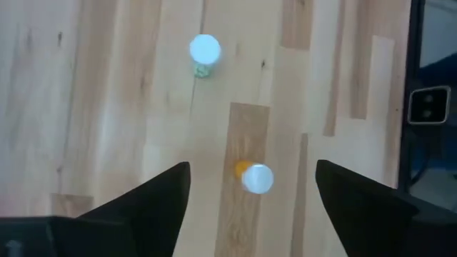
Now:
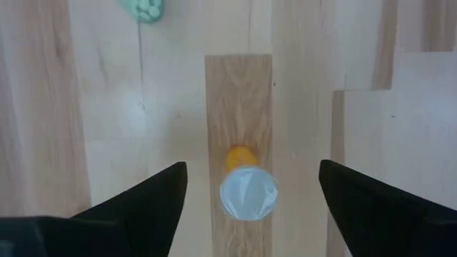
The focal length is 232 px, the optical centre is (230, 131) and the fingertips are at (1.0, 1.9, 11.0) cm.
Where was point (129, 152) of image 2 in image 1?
[172, 156]
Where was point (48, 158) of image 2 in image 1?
[117, 153]
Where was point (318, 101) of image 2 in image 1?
[293, 138]
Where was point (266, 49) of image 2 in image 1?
[267, 103]
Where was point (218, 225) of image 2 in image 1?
[224, 212]
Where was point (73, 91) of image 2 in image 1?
[144, 111]
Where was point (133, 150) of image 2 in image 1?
[175, 155]
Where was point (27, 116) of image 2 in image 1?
[111, 122]
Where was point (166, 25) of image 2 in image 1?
[211, 81]
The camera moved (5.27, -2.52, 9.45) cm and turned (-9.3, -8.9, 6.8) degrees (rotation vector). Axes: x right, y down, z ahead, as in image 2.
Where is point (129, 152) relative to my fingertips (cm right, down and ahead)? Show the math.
Same point in image 1: (172, 156)
Lens distortion: small
Without the rotation = (172, 156) rotated by (9.3, 8.9, -6.8) degrees = (210, 122)
Parallax in x = 210 - 129 = 81 px
Pixels from centre = 210 - 230 = -20 px
Depth = (focal length * move right - pixels from centre * move ahead) / parallax = (232 * 5.27 - (-20) * 9.45) / 81 = (1222.64 - (-189)) / 81 = 1411.64 / 81 = 17.4 cm
Right of the camera = (x - centre x) * depth / focal length = (129 - 230) * 17.4 / 232 = -7.6 cm
Down from the camera = (y - centre y) * depth / focal length = (152 - 131) * 17.4 / 232 = 1.6 cm
Offset = (right, down, depth) - fingertips = (-7.6, 1.6, 17.4) - (1.0, 1.9, 11.0) = (-8.6, -0.3, 6.4) cm
Between the fingers? no
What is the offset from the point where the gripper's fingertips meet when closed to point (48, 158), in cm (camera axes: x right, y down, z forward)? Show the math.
Same point in image 1: (117, 153)
Lens distortion: small
Without the rotation = (117, 153) rotated by (9.3, 8.9, -6.8) degrees = (160, 125)
Parallax in x = 160 - 48 = 112 px
Pixels from centre = 160 - 230 = -70 px
Depth = (focal length * move right - pixels from centre * move ahead) / parallax = (232 * 5.27 - (-70) * 9.45) / 112 = (1222.64 - (-661.5)) / 112 = 1884.14 / 112 = 16.8 cm
Right of the camera = (x - centre x) * depth / focal length = (48 - 230) * 16.8 / 232 = -13.2 cm
Down from the camera = (y - centre y) * depth / focal length = (158 - 131) * 16.8 / 232 = 2.0 cm
Offset = (right, down, depth) - fingertips = (-13.2, 2.0, 16.8) - (1.0, 1.9, 11.0) = (-14.2, 0.1, 5.8) cm
Between the fingers? no
